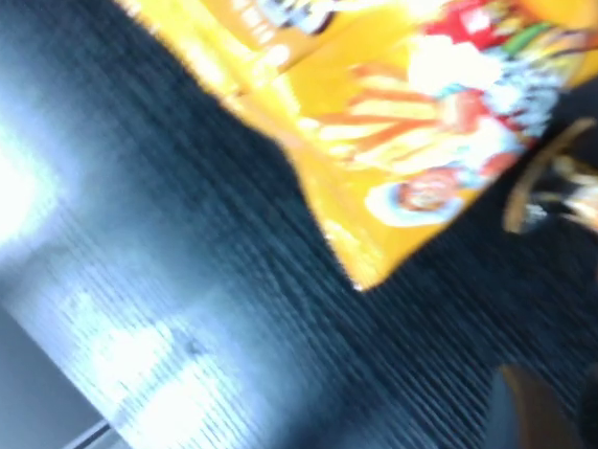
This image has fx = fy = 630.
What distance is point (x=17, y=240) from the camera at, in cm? 32 cm.
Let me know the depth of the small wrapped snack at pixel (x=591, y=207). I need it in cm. 26 cm.
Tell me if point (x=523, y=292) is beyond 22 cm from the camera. Yes.
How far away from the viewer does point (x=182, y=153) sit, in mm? 305 mm.
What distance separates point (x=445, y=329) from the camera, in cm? 30 cm.
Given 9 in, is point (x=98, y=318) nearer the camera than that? No.
